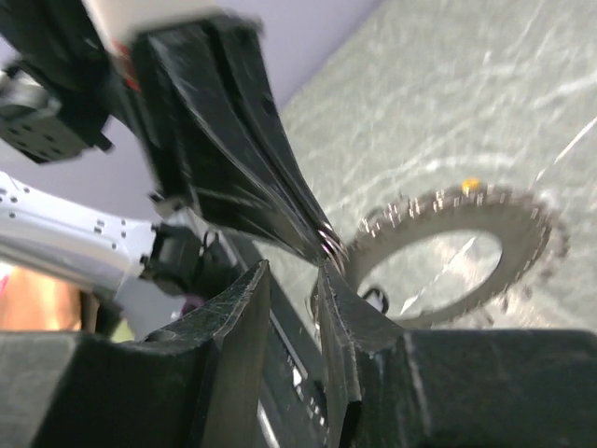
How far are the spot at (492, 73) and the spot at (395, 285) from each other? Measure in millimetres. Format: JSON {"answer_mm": 316}
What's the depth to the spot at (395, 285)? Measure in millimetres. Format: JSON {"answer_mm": 422}
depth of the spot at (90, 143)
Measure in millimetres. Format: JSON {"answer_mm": 257}
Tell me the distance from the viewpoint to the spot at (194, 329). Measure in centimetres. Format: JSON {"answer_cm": 8.0}
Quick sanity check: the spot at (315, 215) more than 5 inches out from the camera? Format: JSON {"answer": true}
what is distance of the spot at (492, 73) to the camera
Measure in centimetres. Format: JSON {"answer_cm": 48.8}
